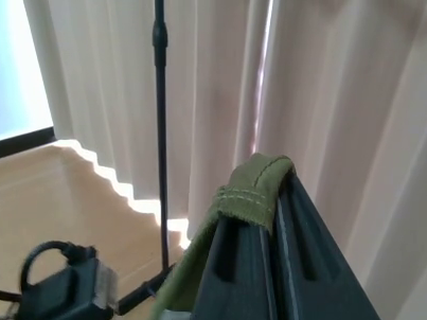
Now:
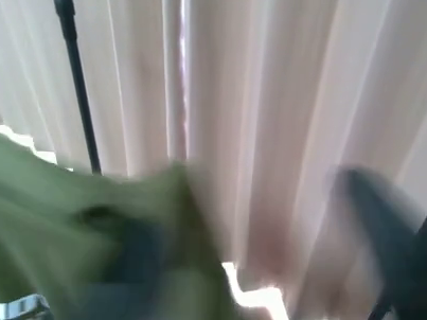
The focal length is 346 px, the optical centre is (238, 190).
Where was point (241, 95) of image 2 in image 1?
[309, 125]
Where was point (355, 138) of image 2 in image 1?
[418, 172]
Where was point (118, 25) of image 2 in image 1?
[205, 57]
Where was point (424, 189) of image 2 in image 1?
out of view
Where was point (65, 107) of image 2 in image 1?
[141, 125]
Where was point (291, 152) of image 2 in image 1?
[353, 181]
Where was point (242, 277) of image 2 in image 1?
hidden
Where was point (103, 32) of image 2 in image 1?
[188, 62]
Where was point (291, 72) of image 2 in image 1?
[361, 107]
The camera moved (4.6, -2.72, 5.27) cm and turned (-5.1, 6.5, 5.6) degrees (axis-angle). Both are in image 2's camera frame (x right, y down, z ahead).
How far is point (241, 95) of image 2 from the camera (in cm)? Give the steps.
Match in image 1: (309, 125)
Lens distortion: small
Without the rotation = (309, 125) rotated by (5.1, -6.5, -5.6) degrees = (262, 89)
Parallax in x = 262 - 241 = 21 px
Pixels from centre = 262 - 238 = 24 px
Depth = (focal length * move right - pixels from centre * move ahead) / parallax = (346 * 4.6 - 24 * 5.27) / 21 = (1591.6 - 126.48) / 21 = 1465.12 / 21 = 69.8 cm
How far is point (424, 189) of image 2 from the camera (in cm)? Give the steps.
Match in image 1: out of view, so can't triangulate
Depth by eye ≈ 60.3 cm
